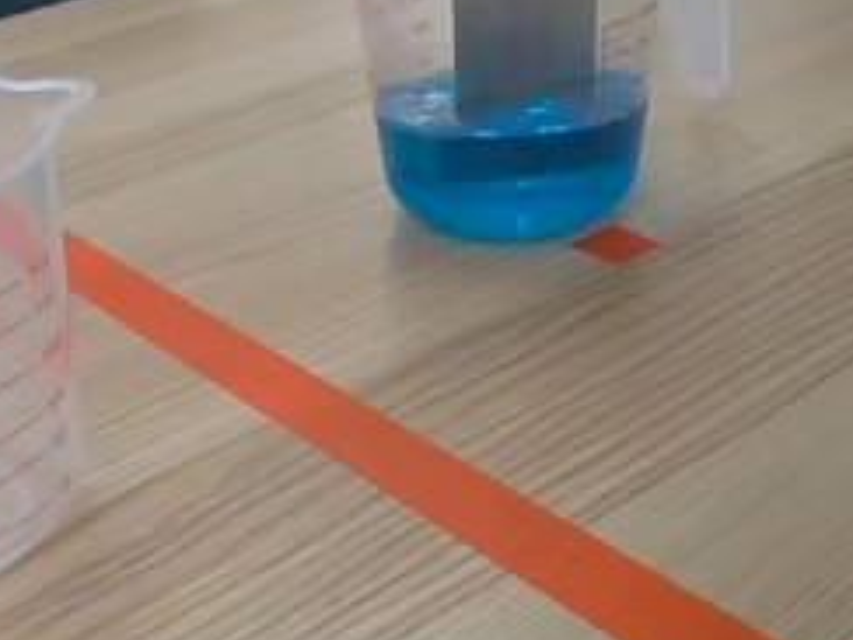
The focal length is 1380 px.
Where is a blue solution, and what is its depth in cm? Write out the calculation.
Pixel: (540, 169)
Opposite edges: (386, 157), (641, 157)
Size in pixels = 641 − 386 = 255 px
True size ≈ 7.3 cm
Depth = focal length × true size ÷ size in pixels = 1380 × 7.3 ÷ 255 = 39.5 cm
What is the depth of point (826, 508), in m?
0.28
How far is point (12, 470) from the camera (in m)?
0.27
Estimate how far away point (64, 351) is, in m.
0.28
